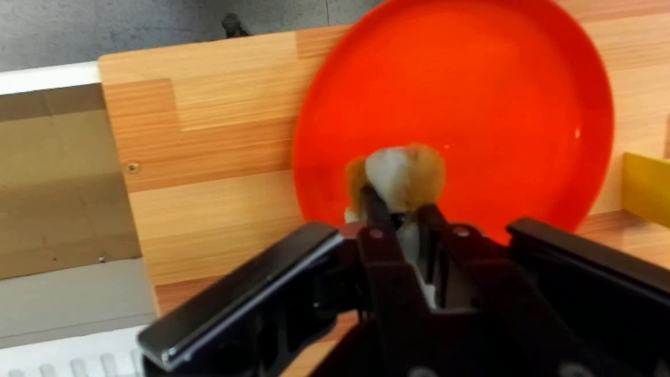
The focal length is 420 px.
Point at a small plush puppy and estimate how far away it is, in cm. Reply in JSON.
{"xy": [403, 170], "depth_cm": 16.4}
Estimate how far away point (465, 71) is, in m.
0.242
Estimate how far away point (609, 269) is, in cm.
10.7
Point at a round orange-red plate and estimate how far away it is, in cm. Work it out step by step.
Pixel: (462, 72)
Edges: (309, 89), (613, 122)
Span in pixels = sqrt((613 - 309)**2 + (122 - 89)**2) = 306 px
Real span ~ 16.7 cm
Depth = focal length * real span / span in pixels = 420 * 16.7 / 306 = 22.9 cm
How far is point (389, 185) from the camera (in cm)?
16.3
